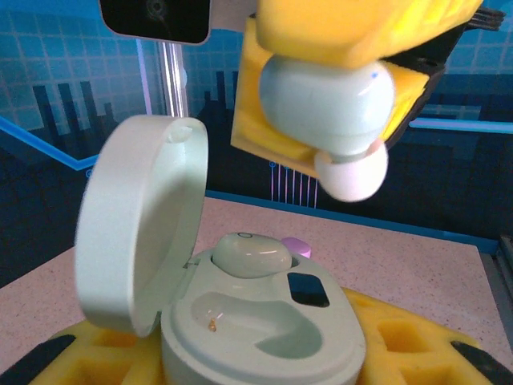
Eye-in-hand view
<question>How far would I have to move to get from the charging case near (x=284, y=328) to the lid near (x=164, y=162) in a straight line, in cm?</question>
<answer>4.3</answer>
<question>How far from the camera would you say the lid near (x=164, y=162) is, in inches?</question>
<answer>2.8</answer>
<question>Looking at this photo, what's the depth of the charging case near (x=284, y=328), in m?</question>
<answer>0.060</answer>
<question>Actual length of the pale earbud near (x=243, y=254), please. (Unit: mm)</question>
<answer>20</answer>
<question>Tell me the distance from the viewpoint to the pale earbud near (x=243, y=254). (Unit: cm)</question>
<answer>7.7</answer>
